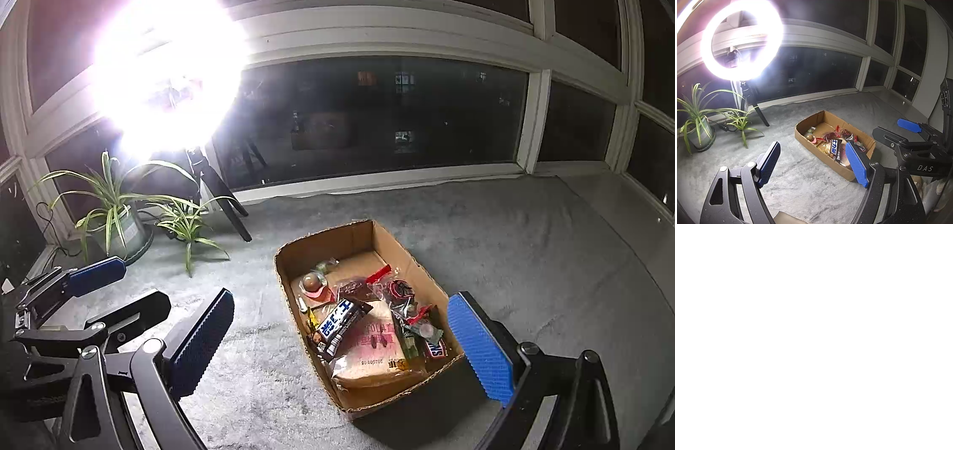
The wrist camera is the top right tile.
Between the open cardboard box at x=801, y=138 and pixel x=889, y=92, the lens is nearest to the open cardboard box at x=801, y=138.
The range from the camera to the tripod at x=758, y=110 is 35 centimeters.
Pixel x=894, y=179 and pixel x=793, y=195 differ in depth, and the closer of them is pixel x=894, y=179.
